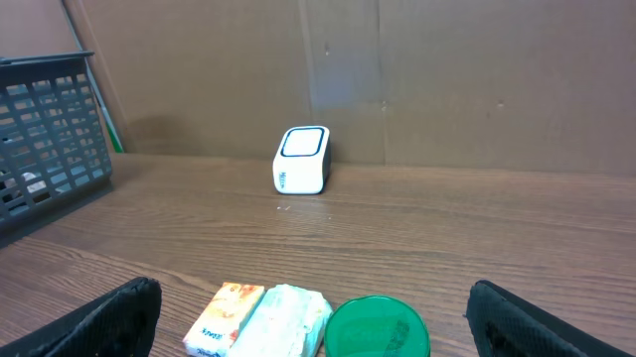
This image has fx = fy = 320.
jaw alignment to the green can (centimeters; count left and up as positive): [-3.9, -10.2]
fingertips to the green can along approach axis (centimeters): 7.5
